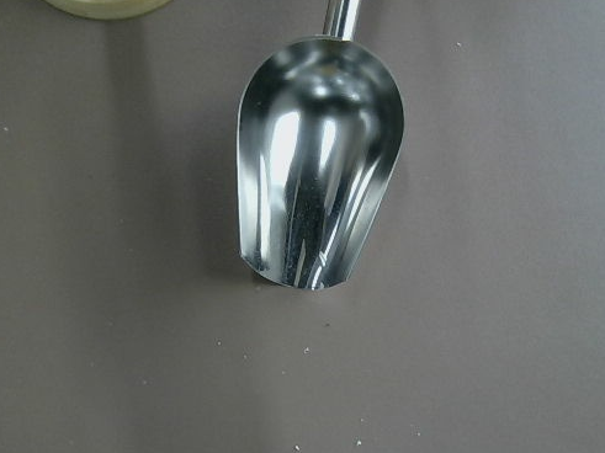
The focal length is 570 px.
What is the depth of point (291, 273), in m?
0.353
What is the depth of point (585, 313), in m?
0.359
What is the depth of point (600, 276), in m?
0.360
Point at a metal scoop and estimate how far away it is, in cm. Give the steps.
Position in the image: (316, 179)
Edges: (320, 36), (320, 288)
Size in pixels = 288 − 36 = 252 px
Real size ≈ 14.6 cm
Distance from the camera = focal length × real size ÷ size in pixels = 570 × 14.6 ÷ 252 = 33.0 cm
